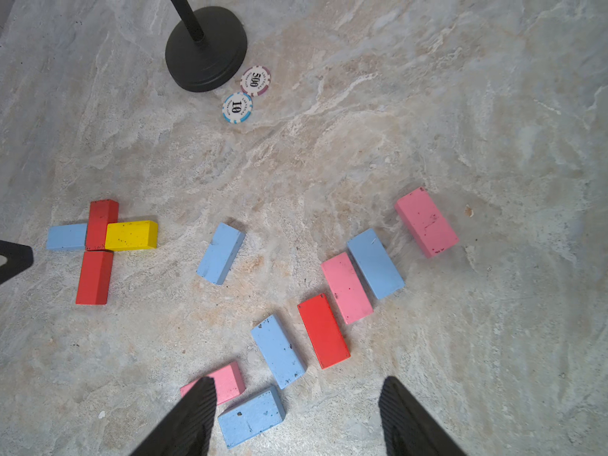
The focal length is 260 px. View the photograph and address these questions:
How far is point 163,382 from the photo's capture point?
0.888 feet

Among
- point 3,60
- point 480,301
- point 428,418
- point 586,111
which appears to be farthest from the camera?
point 3,60

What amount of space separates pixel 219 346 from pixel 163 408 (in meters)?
0.087

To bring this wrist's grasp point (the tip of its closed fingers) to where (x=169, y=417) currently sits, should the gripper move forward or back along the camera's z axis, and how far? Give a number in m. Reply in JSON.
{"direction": "back", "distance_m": 0.023}

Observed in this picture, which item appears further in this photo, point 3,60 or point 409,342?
point 3,60

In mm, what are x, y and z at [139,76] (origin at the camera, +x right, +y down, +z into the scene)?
(-242, -205, 376)

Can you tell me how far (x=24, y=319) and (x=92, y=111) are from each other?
0.286m

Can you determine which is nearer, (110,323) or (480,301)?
(480,301)

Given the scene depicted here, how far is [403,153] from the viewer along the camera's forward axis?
28.3 centimetres

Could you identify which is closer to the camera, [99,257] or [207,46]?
[99,257]

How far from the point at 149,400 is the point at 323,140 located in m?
0.334

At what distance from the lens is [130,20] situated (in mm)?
406

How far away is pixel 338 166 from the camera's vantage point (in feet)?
0.958

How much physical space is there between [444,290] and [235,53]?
0.357 meters

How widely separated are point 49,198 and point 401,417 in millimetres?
496

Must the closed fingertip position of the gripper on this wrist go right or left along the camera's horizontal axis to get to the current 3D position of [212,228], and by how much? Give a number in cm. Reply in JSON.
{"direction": "left", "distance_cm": 10.6}

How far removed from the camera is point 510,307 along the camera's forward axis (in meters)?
0.234

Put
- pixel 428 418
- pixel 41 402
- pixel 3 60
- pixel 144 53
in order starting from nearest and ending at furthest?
pixel 428 418 < pixel 41 402 < pixel 144 53 < pixel 3 60

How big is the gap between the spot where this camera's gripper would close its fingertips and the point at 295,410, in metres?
0.188

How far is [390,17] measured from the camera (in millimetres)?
322

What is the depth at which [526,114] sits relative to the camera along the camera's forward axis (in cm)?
27.0

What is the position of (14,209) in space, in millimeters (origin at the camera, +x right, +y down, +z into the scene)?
(-431, -25, 367)

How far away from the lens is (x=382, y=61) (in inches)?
12.27

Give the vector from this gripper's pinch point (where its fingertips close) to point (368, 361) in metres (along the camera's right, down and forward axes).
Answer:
(0.064, 0.065, 0.150)

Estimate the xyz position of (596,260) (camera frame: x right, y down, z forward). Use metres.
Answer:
(0.255, 0.027, 0.232)

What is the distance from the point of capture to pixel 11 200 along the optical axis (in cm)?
37.1

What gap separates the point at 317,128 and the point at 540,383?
0.309 metres
